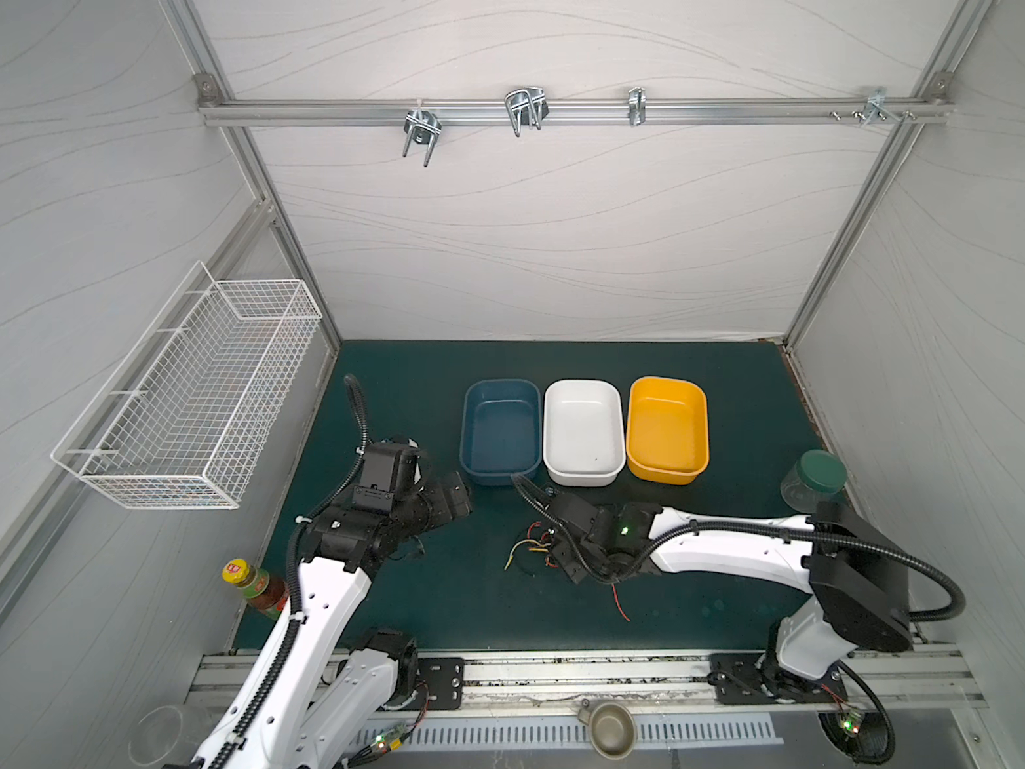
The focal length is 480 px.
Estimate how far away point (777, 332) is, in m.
1.267
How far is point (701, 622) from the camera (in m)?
0.824
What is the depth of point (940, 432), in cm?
81.0
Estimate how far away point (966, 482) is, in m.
0.761
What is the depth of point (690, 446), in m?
1.032
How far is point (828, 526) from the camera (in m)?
0.465
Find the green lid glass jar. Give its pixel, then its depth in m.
(812, 481), 0.867 m
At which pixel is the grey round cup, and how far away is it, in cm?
(613, 732), 70.4 cm
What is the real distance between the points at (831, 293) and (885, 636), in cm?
89.0
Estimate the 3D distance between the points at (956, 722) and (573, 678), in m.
0.580
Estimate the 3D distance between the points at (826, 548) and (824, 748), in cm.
43.3
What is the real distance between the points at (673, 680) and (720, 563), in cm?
38.7
